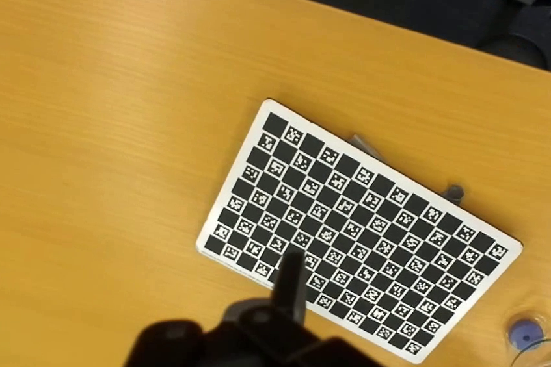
camera to the checkered board distance pls
Answer in m.
0.515
Along its longest axis, how long is the checkered board (m)?
0.302
